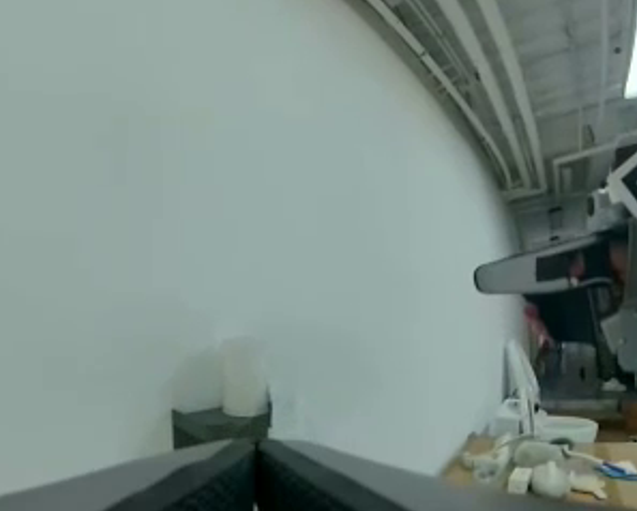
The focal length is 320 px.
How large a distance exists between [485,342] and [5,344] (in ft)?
6.13

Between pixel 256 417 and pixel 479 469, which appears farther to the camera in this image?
pixel 479 469

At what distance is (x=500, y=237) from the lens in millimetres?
2538

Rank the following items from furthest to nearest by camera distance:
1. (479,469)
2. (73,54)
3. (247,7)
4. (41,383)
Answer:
1. (479,469)
2. (247,7)
3. (73,54)
4. (41,383)

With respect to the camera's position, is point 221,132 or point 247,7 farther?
point 247,7

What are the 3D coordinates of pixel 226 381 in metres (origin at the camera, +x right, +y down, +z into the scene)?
(-0.115, 0.162, 0.384)

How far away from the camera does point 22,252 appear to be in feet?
0.81

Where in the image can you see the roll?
(243, 378)

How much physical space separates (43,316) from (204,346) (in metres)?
0.20

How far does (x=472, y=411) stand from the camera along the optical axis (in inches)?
52.26

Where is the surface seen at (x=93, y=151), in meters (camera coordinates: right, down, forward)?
(-0.268, -0.135, 0.329)

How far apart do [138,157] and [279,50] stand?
0.49 metres

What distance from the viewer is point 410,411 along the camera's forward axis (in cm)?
83.7

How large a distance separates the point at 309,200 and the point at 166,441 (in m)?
0.49

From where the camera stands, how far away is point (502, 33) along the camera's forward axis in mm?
1334

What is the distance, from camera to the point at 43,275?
10.25 inches

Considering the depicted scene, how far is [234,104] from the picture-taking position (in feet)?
1.76

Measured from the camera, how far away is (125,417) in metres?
0.29
